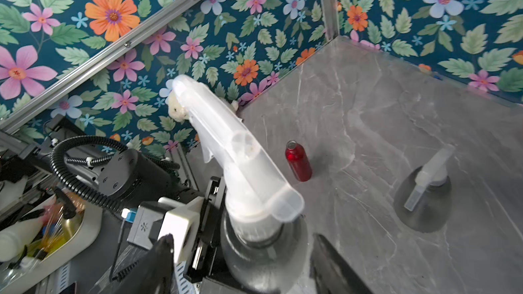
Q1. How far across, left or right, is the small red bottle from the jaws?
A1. Right 0.144 m

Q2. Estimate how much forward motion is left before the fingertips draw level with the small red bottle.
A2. 0.364 m

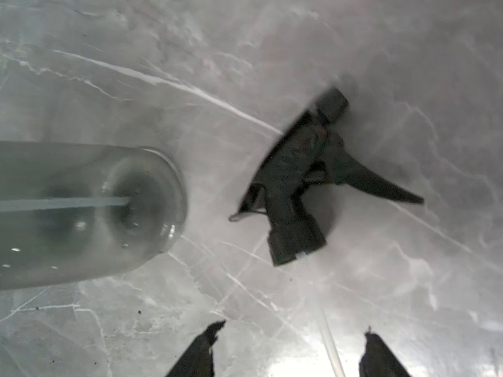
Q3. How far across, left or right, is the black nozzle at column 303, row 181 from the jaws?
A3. Right 0.012 m

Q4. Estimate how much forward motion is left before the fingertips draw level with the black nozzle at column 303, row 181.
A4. 0.077 m

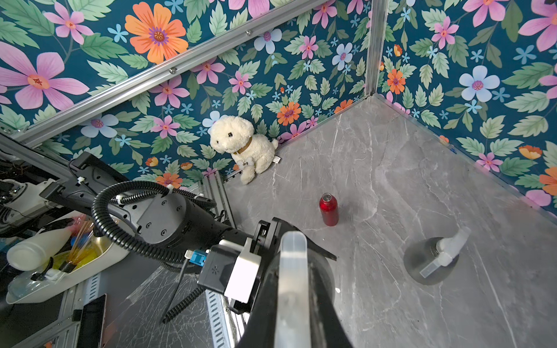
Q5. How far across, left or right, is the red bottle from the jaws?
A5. Right 0.100 m

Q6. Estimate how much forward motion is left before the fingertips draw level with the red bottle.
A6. 0.341 m

